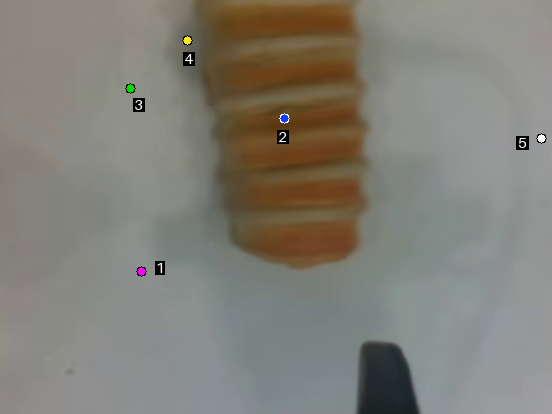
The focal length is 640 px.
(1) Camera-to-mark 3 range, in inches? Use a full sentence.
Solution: Judging by eye, mark 3 is 10.9 inches from the camera.
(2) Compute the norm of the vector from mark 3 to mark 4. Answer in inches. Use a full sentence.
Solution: The vector from mark 3 to mark 4 has a length of 1.3 inches.
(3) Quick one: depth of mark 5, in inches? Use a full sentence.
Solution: The depth at mark 5 is 12.5 inches.
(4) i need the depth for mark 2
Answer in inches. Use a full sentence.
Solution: The camera is separated from mark 2 by 9.9 inches.
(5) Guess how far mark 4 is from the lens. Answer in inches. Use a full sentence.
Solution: Mark 4 is at a depth of 11.0 inches.
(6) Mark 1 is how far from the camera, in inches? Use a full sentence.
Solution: From where the picture was taken, mark 1 is about 11.3 inches away.
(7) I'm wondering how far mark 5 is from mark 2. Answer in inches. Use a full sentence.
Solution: Mark 2 and mark 5 sit about 5.6 inches from each other.
